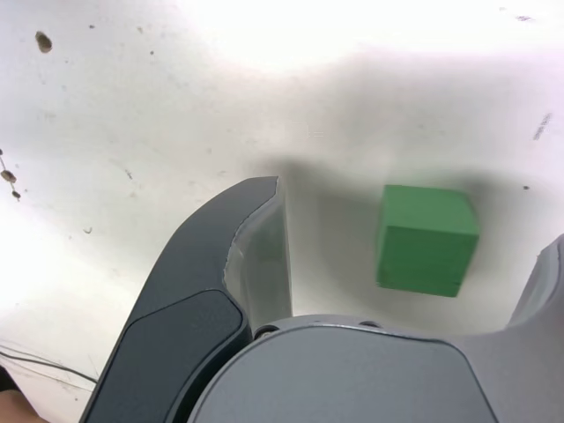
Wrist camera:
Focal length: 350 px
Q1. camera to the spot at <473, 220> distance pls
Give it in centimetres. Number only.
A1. 15.9

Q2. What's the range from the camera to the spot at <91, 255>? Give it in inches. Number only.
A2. 11.1

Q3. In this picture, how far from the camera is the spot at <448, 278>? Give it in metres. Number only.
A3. 0.164

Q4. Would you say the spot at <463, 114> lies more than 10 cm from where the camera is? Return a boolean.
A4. true

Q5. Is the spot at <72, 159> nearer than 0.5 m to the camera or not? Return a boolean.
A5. true

